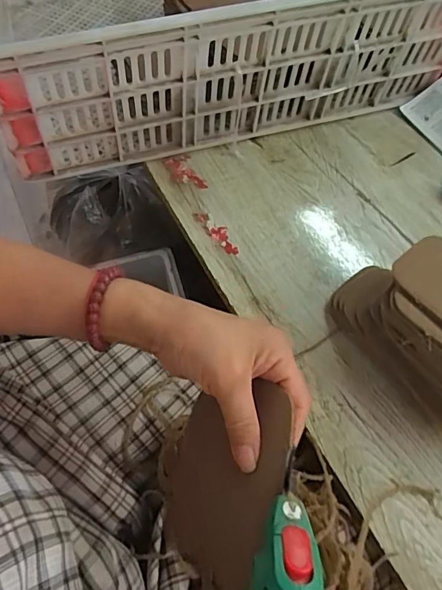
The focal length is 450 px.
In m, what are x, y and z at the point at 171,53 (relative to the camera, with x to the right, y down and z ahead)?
(-0.050, -0.246, 0.415)

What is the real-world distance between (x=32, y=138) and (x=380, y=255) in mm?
399

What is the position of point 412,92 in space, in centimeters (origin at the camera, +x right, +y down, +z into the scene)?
(26.3, -28.7, 61.3)

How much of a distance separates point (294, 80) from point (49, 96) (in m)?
0.289

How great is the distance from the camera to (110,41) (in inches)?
14.68

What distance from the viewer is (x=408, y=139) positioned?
0.598m

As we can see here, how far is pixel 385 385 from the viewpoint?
452 millimetres

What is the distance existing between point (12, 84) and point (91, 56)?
0.080m

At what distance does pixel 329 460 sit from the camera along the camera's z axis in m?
0.417

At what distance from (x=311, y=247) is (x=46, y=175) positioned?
0.321 meters

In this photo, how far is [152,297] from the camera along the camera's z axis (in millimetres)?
310

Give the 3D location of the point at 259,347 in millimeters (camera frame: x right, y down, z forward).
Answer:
(22, 28, 304)

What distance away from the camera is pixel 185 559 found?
400mm

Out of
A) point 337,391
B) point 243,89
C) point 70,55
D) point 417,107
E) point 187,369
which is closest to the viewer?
point 187,369

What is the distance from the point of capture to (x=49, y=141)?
0.464 m

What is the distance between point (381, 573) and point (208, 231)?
32.9cm

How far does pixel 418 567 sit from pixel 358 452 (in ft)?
0.263

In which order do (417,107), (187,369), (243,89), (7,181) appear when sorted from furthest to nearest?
(7,181)
(417,107)
(243,89)
(187,369)

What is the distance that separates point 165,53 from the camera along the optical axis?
0.414 metres

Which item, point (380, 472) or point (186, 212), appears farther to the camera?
point (186, 212)

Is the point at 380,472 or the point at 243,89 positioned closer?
the point at 380,472

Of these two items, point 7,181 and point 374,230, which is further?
point 7,181

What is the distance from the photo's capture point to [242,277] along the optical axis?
485mm
